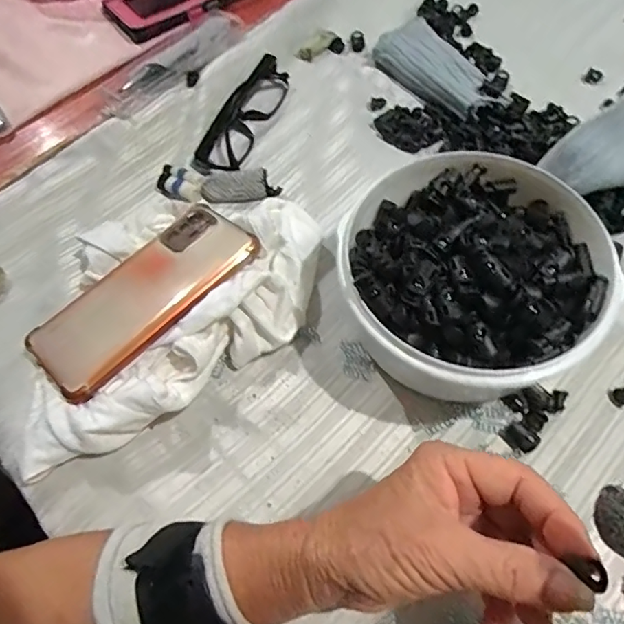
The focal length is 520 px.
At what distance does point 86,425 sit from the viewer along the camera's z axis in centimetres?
30.4

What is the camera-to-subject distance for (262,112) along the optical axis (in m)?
0.48

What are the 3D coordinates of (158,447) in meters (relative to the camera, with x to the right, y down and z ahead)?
(-0.099, 0.088, 0.333)

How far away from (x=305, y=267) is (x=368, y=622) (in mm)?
226

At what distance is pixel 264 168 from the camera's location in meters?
0.42

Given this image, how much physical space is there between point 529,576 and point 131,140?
16.79 inches

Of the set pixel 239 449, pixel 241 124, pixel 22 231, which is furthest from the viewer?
pixel 241 124

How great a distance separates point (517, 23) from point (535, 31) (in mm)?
20

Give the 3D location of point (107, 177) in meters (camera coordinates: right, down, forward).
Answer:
(-0.176, -0.115, 0.440)

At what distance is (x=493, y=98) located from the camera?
449 millimetres

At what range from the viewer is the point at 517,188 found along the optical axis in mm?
347

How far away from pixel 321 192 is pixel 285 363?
0.509 ft

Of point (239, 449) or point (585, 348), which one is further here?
point (239, 449)

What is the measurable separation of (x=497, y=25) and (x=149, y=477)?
52.6 centimetres

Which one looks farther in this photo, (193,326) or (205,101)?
(205,101)

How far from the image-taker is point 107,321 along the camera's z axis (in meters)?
0.34

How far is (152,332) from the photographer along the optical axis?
1.102 ft

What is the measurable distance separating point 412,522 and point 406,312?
11.2 cm

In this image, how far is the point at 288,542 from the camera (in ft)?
0.79

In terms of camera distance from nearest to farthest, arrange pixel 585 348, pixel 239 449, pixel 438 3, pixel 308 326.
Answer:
pixel 585 348, pixel 239 449, pixel 308 326, pixel 438 3

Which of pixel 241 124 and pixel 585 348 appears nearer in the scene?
pixel 585 348

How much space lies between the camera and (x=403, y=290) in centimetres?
29.1

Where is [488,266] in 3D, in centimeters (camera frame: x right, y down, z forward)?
(9.6, -2.5, 28.3)
